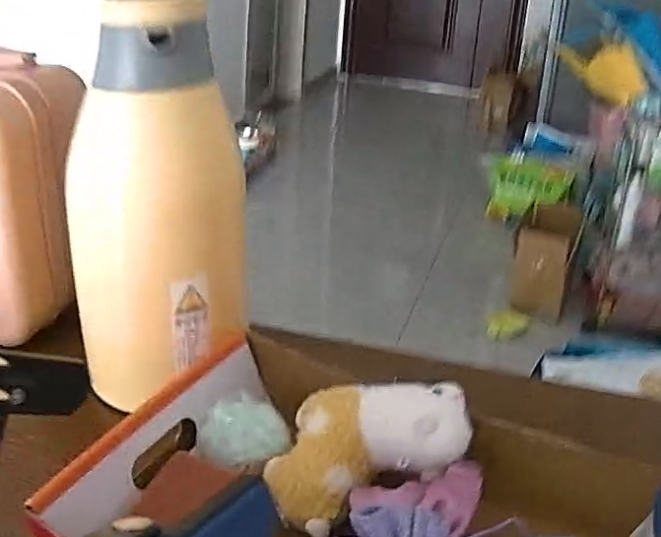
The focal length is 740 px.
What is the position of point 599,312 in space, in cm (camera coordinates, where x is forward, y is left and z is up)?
(208.3, -79.9, -13.0)

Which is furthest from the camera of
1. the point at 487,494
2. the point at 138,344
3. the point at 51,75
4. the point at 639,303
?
the point at 639,303

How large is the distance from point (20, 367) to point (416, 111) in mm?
4238

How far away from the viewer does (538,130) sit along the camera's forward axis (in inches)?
112.66

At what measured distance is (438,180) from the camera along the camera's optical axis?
3265 mm

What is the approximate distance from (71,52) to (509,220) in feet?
6.473

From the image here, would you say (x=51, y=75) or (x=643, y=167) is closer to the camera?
(x=51, y=75)

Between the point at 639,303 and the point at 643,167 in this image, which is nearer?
the point at 643,167

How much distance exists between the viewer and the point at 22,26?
2.908m

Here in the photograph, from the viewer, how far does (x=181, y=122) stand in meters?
0.489

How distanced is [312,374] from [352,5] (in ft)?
14.738

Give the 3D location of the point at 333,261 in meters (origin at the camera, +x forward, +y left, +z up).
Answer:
(2.557, -0.010, 0.024)

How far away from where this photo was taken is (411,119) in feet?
13.551

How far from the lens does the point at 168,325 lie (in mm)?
531

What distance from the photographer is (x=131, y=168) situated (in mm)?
489

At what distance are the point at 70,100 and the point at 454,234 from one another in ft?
7.458

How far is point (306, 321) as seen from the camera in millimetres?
2215

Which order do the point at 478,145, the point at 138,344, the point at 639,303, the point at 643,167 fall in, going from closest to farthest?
1. the point at 138,344
2. the point at 643,167
3. the point at 639,303
4. the point at 478,145

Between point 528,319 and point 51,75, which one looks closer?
point 51,75

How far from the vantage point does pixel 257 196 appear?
3063 mm

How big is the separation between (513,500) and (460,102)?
429.7 centimetres

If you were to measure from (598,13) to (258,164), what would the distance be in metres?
1.645

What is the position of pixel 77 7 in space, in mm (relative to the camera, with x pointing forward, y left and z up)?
(2793, 1084, 1073)
